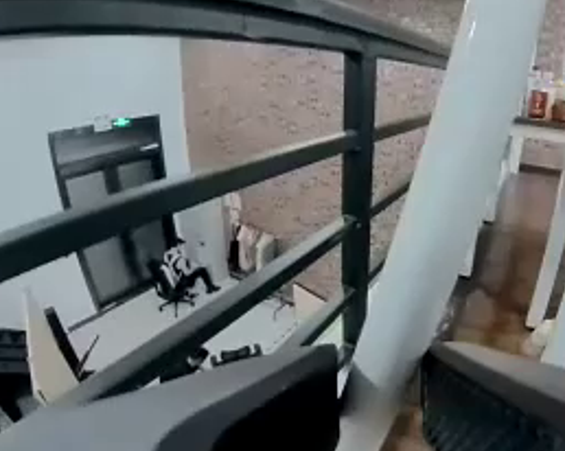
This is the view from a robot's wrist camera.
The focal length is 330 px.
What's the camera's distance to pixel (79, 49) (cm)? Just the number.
451.3
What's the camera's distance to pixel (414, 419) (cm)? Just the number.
82.4
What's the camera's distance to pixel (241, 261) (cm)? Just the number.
575.2
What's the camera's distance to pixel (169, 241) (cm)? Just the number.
688.0
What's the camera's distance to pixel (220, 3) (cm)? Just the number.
30.5
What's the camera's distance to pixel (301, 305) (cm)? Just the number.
362.6
